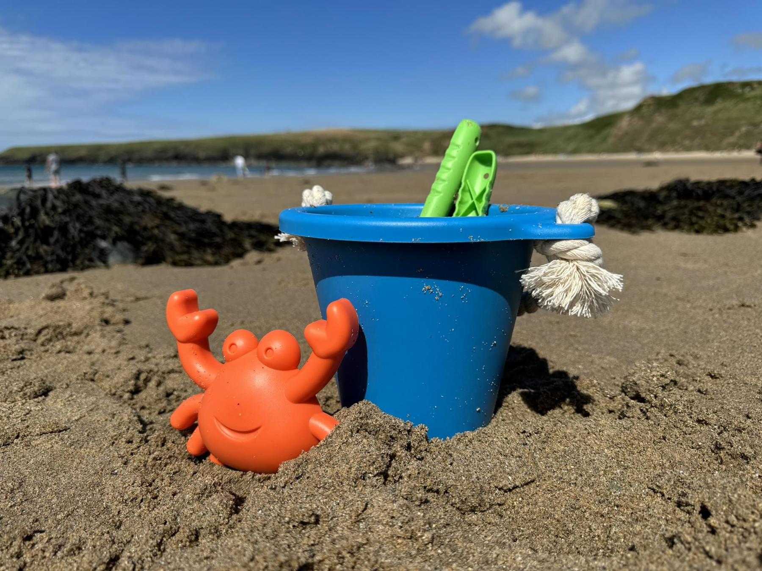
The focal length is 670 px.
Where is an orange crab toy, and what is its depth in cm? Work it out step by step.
Pixel: (257, 385)
Opposite edges: (173, 413), (335, 373)
Span in pixels = √((335 - 173)² + (413 - 373)²) = 167 px
True span ≈ 10.5 cm
Depth = focal length · true span / span in pixels = 670 · 10.5 / 167 = 42.1 cm
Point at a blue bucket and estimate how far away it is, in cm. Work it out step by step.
Pixel: (424, 302)
Opposite edges: (367, 204), (491, 416)
Span in pixels = √((491 - 367)² + (416 - 204)²) = 246 px
True span ≈ 15.4 cm
Depth = focal length · true span / span in pixels = 670 · 15.4 / 246 = 41.9 cm
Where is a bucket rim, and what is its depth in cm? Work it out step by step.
Pixel: (427, 228)
Opposite edges: (281, 221), (592, 226)
Span in pixels = √((592 - 281)² + (226 - 221)²) = 311 px
True span ≈ 18.4 cm
Depth = focal length · true span / span in pixels = 670 · 18.4 / 311 = 39.6 cm
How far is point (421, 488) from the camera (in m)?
0.39
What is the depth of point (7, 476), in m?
0.42
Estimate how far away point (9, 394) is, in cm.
51.9
